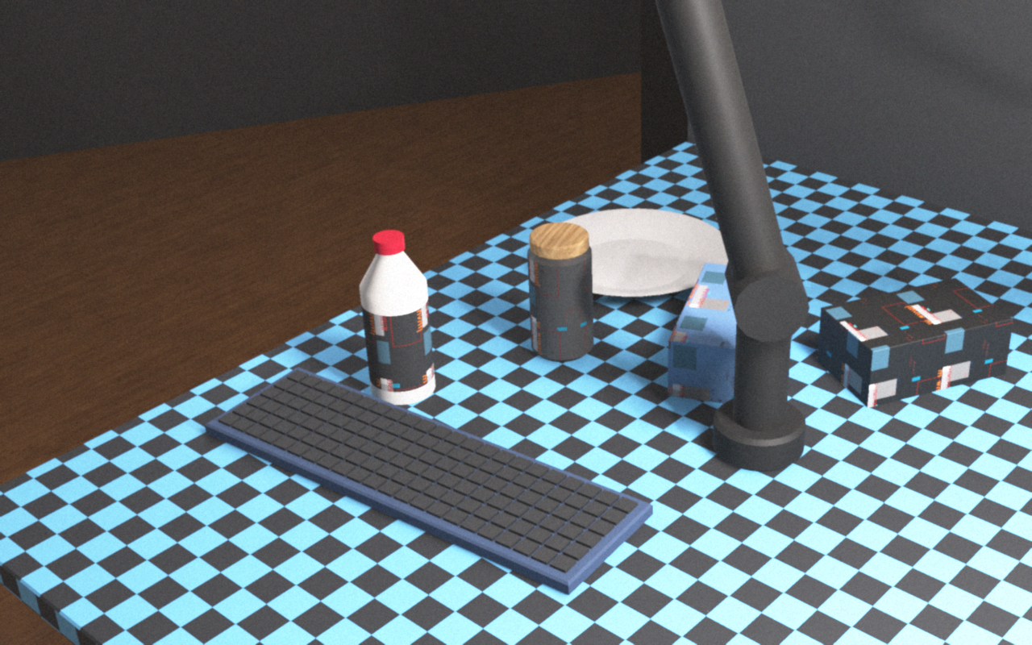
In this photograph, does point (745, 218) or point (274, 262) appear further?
point (274, 262)

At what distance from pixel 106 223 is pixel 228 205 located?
1.136 ft

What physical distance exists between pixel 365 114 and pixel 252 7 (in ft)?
1.666

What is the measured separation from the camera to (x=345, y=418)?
1359 millimetres

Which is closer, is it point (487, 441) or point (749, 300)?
point (749, 300)

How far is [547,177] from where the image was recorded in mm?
4138

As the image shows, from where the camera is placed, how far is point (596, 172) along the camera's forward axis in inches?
163.54

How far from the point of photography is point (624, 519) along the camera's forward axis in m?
1.204

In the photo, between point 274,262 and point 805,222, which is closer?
point 805,222

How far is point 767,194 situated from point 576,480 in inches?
12.02

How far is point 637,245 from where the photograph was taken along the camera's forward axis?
168.9cm

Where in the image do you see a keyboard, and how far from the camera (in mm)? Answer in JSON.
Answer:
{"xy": [435, 477], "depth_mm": 1265}

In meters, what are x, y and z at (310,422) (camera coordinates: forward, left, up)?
(1.354, 0.199, -0.097)

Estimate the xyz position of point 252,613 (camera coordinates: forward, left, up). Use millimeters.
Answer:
(1141, 215, -238)

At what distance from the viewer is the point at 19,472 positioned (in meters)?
2.916

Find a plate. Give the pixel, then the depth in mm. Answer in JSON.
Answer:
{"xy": [648, 251], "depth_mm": 1674}

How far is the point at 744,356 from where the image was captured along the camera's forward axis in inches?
49.10

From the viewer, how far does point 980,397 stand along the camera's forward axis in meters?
1.372

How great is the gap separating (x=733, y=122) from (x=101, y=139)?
371.8 centimetres
